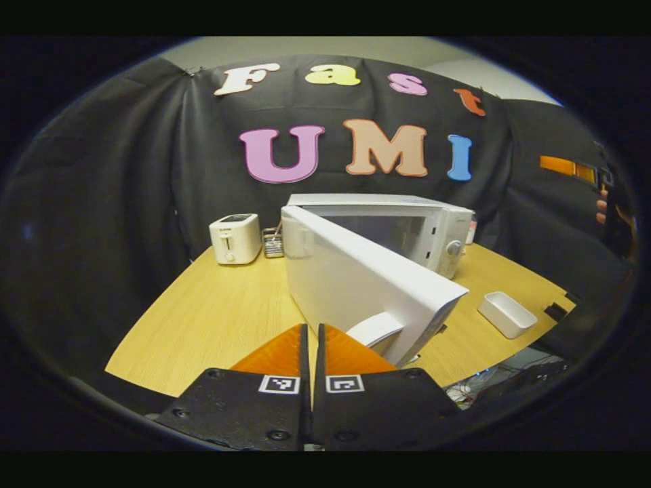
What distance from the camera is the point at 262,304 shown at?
0.43 meters

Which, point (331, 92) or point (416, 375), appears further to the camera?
point (331, 92)

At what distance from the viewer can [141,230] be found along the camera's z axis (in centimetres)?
56.6

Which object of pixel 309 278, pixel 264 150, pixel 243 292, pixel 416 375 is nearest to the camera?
pixel 416 375

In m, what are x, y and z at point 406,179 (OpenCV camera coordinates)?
(0.338, -0.302, 0.818)

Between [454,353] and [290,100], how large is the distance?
3.142 ft

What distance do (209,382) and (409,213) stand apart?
44.8 centimetres

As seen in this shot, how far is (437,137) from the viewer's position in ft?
2.41

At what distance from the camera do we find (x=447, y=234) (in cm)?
43.6

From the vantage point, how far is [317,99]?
0.64 m

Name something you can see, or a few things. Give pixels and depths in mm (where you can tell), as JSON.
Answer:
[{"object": "small jar", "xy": [270, 242], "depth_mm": 740}, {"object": "white toaster", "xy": [234, 237], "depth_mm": 596}, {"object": "white rectangular tray", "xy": [507, 314]}, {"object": "wooden table", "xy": [219, 312], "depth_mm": 395}, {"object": "white microwave", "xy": [422, 227], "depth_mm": 479}]

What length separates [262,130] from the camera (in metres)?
0.67

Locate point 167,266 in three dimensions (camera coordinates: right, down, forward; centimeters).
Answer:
(-65.2, 10.3, 71.5)

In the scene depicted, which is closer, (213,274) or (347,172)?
(213,274)

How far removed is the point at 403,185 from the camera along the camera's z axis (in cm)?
82.7

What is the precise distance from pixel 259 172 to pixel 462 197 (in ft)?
2.98

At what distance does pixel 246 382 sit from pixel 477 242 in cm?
125.9

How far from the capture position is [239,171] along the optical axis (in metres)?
0.74
